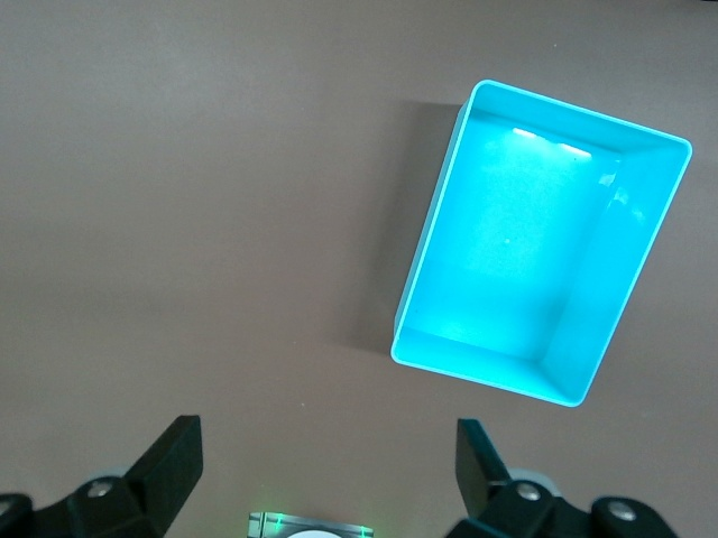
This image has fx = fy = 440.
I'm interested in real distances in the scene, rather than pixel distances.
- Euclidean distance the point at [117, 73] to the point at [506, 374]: 609 mm
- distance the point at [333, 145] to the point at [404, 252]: 165 mm
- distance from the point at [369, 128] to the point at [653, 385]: 538 mm
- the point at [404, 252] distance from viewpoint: 576 mm
